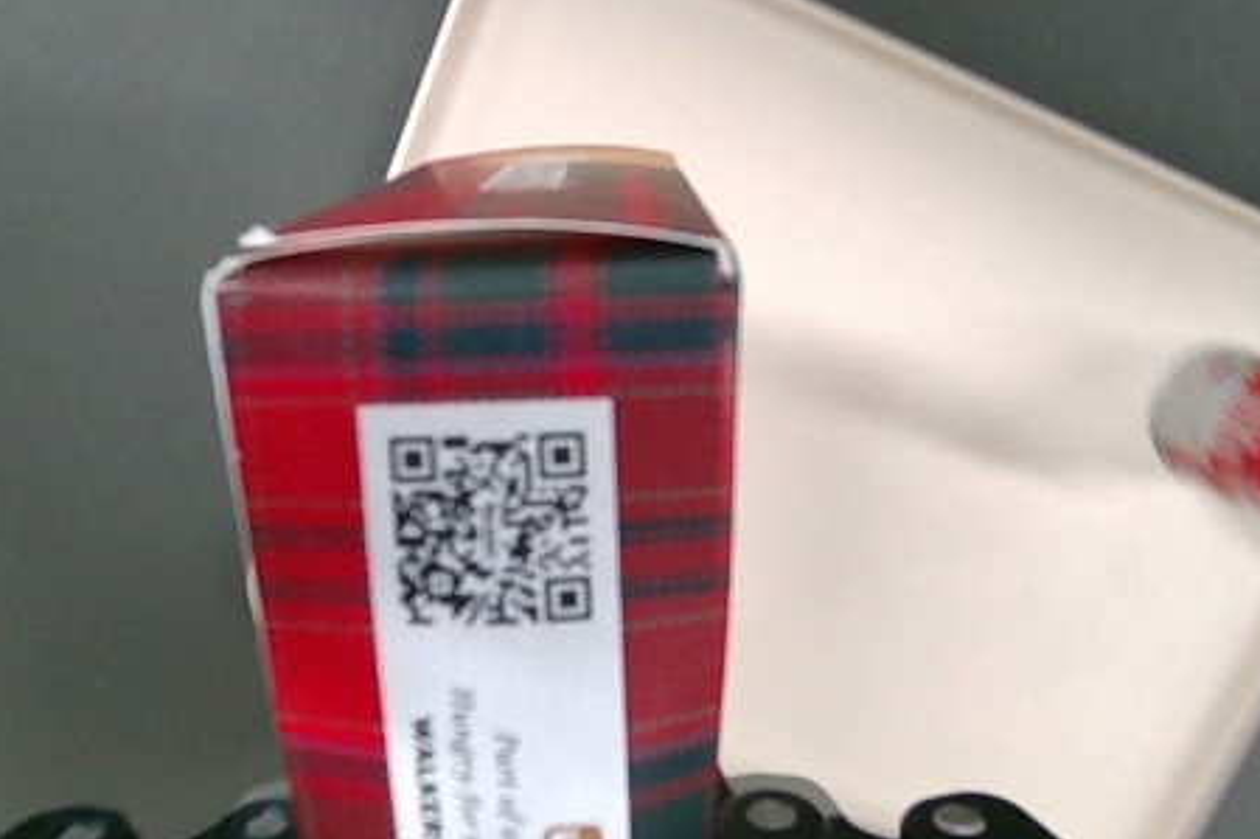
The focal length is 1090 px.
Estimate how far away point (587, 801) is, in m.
0.105
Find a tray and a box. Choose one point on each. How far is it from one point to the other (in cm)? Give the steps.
Tray: pixel (989, 601), depth ~ 41.0 cm
Box: pixel (478, 363), depth ~ 9.2 cm
Offset across the image ~ 17.6 cm
Depth offset = 41.0 - 9.2 = 31.8 cm
Straight-line distance = sqrt(offset across the image**2 + depth offset**2) = sqrt(17.6**2 + 31.8**2) = 36.3 cm
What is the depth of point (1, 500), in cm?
36.2
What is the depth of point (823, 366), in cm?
38.1
